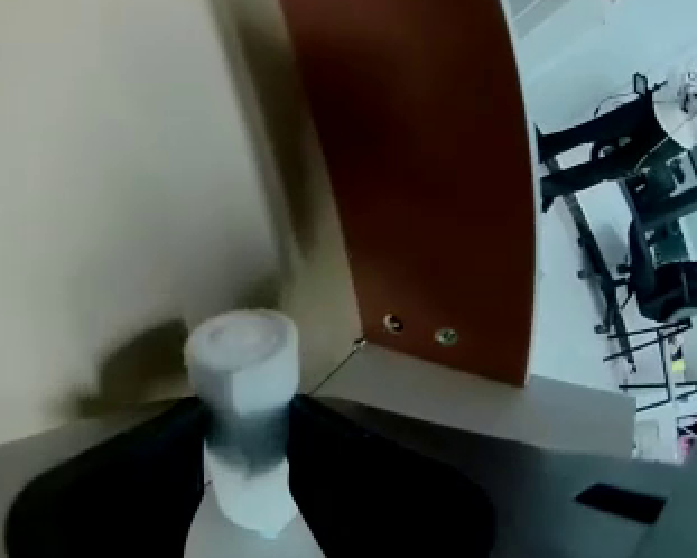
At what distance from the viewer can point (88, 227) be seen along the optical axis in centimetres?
8.8

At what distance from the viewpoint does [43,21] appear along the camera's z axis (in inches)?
2.39

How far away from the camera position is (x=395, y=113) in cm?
14.5

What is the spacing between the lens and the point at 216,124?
12.1 cm

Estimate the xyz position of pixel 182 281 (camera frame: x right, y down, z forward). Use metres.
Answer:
(-0.064, 0.002, 0.121)

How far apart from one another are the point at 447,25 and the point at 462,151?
0.050m

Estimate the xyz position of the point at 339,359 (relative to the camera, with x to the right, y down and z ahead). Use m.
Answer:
(-0.005, 0.051, 0.219)

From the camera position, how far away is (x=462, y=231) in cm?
16.0

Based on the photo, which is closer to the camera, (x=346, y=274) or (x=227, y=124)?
(x=227, y=124)

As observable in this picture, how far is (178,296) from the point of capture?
0.121 m

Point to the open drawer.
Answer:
(409, 93)

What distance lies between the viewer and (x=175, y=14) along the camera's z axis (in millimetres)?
97

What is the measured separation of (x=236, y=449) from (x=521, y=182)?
5.53 inches

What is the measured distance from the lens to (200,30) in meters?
0.107

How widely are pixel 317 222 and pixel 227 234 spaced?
59mm

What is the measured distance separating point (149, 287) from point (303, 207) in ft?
0.292

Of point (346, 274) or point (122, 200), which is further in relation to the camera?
point (346, 274)
